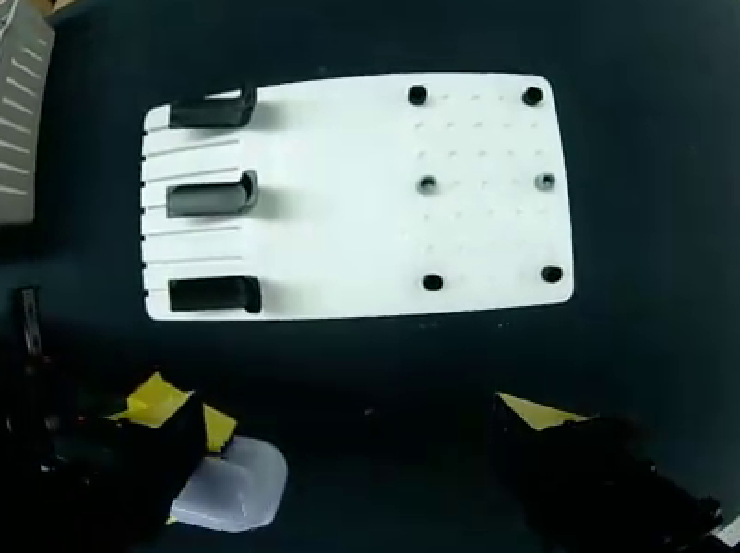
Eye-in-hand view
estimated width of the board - 15.9 cm
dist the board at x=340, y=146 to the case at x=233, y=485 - 20.2 cm
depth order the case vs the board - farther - the board
